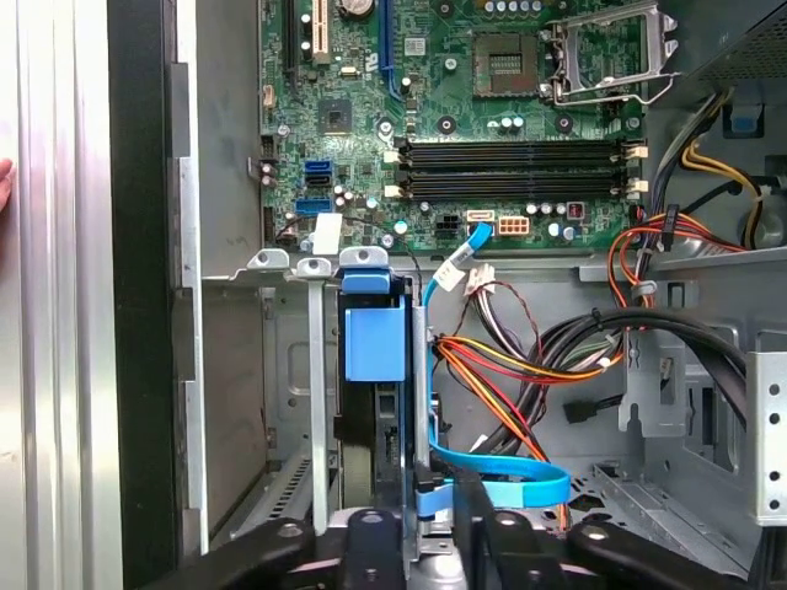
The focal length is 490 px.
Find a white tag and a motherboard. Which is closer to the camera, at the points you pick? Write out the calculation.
White tag: pixel (328, 221), depth ≈ 26.0 cm
Motherboard: pixel (411, 122), depth ≈ 31.3 cm
Depths: 26.0 < 31.3
Closer to the camera: white tag
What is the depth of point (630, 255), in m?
0.314
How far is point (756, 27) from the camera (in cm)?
22.4
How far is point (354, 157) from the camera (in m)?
0.315
